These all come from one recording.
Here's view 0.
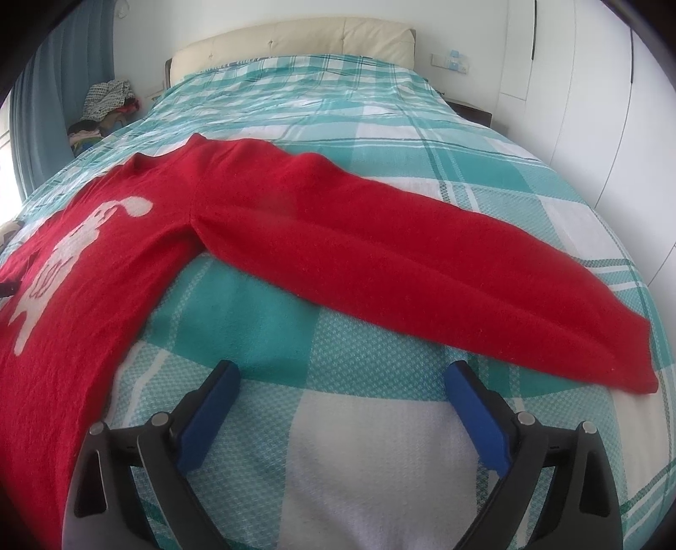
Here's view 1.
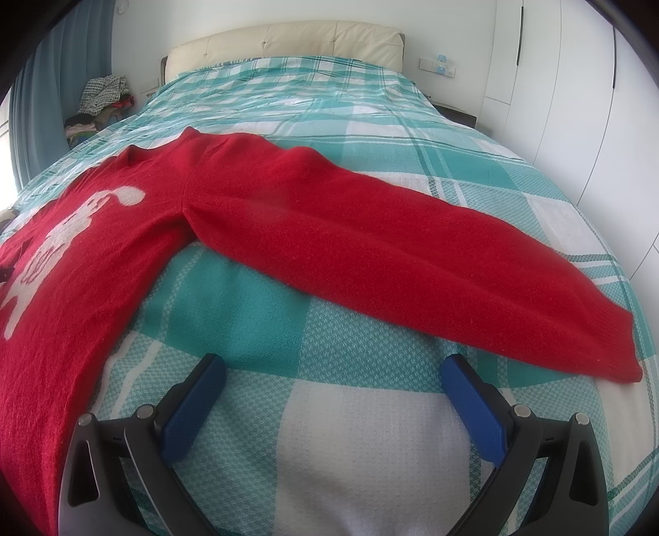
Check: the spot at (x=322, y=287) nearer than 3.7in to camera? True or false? False
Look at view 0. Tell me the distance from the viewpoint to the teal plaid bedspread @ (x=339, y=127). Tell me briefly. Around 11.5in.
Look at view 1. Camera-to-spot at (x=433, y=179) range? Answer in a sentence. It's 7.3in away.
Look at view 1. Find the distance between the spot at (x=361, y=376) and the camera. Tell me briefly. Close to 3.8in.
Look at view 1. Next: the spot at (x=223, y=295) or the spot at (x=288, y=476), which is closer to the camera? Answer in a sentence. The spot at (x=288, y=476) is closer.
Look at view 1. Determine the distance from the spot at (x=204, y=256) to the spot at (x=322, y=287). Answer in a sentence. It comes to 2.8in.
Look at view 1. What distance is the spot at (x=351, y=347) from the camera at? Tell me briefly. 4.0in, roughly.
